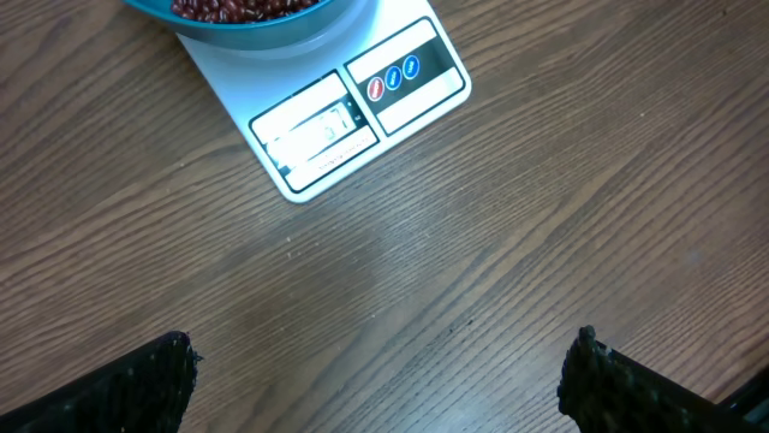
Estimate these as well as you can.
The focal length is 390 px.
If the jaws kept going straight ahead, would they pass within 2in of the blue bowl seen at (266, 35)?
no
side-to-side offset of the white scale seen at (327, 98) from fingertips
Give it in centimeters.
Compared with the fingertips, the white scale seen at (327, 98) sits off to the side by 3.8cm left.
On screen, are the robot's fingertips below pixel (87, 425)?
No.
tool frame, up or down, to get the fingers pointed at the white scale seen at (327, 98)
In gripper coordinates, pointing straight at the white scale seen at (327, 98) requires the gripper to move up.
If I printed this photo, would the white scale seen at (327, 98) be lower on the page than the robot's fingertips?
No.
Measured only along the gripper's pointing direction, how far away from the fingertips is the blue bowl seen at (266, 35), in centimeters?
Along where the gripper points, the separation between its tips and the blue bowl seen at (266, 35) is 15.3cm.
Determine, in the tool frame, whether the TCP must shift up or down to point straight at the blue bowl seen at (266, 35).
In the end effector's frame, the vertical direction toward the blue bowl seen at (266, 35) is up.
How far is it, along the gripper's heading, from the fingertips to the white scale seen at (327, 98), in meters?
In the gripper's forward direction, the gap from the tips to the white scale seen at (327, 98) measures 0.195m.
